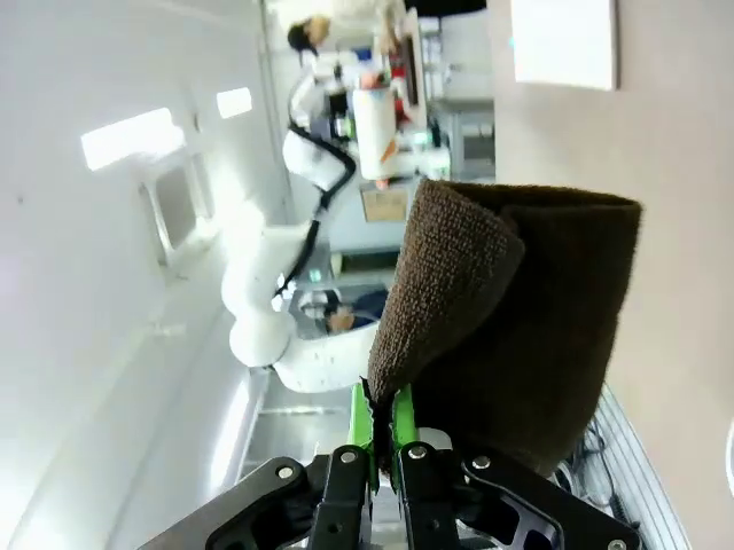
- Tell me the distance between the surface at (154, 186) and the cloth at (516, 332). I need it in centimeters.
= 287.9
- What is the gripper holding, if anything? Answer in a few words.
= A dark brown cloth
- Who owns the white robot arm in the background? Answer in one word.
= Unknown
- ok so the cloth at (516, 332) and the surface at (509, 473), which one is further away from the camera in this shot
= cloth at (516, 332)
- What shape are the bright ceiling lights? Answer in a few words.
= Roughly rectangular
